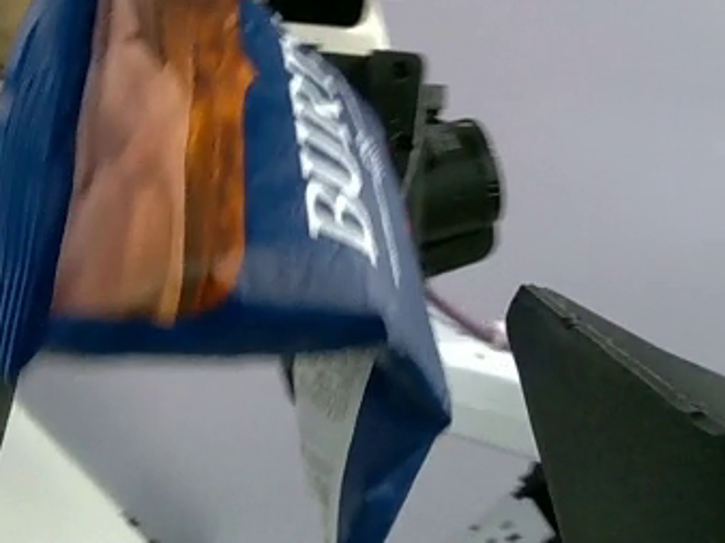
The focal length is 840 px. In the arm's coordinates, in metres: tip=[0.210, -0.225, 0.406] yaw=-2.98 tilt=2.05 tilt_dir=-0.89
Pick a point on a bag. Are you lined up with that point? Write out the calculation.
Bag: pixel (189, 196)
Spot straight below the gripper: (271, 311)
Offset right in the image ≈ -0.024 m
Offset up in the image ≈ 0.002 m
Image right, in the arm's axes = (cos(yaw), sin(yaw)) = (cos(-2.98), sin(-2.98)) = (-0.987, -0.161)
Image up, in the arm's axes = (-sin(yaw), cos(yaw)) = (0.161, -0.987)
Move = offset right × image right + offset up × image up = -0.024 × (-0.987, -0.161) + 0.002 × (0.161, -0.987) = (0.024, 0.002) m
Target = tip + move = (0.210, -0.225) + (0.024, 0.002) = (0.234, -0.223) m
Length of the move = √(0.024² + 0.002²) = 0.024 m
Lined up (within 0.02 m)? 0.024 ≥ 0.02, so no
